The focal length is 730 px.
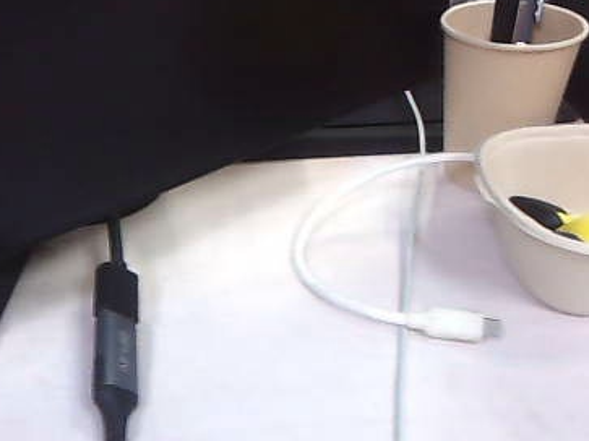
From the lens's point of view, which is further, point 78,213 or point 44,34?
point 78,213

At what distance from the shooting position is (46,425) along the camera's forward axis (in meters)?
0.283

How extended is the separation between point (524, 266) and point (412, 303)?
5.3 centimetres

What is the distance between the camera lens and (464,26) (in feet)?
1.355

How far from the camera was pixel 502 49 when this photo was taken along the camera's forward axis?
37.0 centimetres

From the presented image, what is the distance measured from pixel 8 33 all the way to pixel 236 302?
0.505 feet

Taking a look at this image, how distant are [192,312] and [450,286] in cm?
12.3

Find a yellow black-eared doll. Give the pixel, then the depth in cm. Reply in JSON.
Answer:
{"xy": [588, 224], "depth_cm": 34.6}

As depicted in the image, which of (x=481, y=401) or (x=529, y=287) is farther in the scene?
(x=529, y=287)

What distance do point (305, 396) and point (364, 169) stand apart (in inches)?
7.40

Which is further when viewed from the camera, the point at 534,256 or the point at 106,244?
the point at 106,244

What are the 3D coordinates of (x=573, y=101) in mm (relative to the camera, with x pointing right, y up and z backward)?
(186, 80, -498)

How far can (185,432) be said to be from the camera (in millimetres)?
281

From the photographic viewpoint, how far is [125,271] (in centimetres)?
32.8

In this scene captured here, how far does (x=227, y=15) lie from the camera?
31.8 centimetres

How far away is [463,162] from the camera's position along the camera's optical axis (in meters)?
0.426

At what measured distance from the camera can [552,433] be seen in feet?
0.924

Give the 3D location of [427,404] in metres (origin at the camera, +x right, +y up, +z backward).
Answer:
(0.052, -0.072, -0.293)
